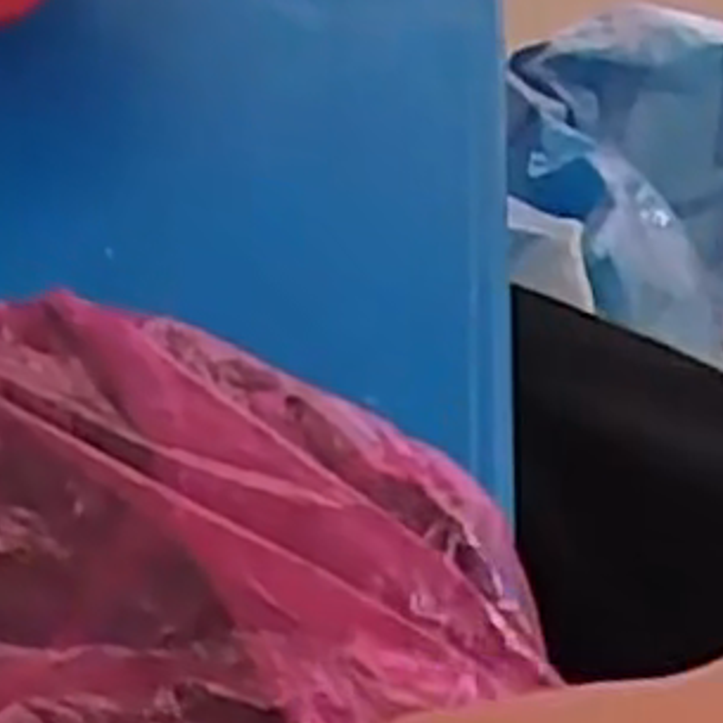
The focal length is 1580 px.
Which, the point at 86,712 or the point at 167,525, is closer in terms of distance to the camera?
the point at 86,712

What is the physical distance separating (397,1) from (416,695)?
0.748 ft

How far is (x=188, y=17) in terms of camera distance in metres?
0.441

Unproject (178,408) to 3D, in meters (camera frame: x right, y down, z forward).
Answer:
(-0.038, 0.010, 0.333)

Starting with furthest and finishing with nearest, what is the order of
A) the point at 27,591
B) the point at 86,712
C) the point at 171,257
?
the point at 171,257 → the point at 27,591 → the point at 86,712

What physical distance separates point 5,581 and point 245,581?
48 mm

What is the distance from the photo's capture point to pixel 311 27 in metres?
0.446

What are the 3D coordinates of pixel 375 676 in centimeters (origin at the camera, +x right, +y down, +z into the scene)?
(0.3, 5.9, 30.3)

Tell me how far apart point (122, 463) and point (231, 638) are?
0.043 meters

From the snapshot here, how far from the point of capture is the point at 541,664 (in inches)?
12.70

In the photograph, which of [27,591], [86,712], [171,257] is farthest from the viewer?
[171,257]

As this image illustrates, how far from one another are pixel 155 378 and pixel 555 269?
1.279ft

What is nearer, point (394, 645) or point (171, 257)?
point (394, 645)

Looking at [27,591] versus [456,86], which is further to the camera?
[456,86]

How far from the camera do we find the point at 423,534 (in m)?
0.330

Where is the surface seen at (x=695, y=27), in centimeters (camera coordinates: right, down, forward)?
(17.5, -17.5, 82.3)

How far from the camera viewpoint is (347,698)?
29.9 centimetres

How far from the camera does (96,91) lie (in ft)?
1.397

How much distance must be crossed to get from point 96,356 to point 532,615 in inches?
4.22

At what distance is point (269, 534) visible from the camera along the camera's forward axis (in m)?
0.317

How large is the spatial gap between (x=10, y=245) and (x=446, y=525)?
0.159 m

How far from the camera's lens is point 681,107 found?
2.742 feet

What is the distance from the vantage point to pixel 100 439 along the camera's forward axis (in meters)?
0.325
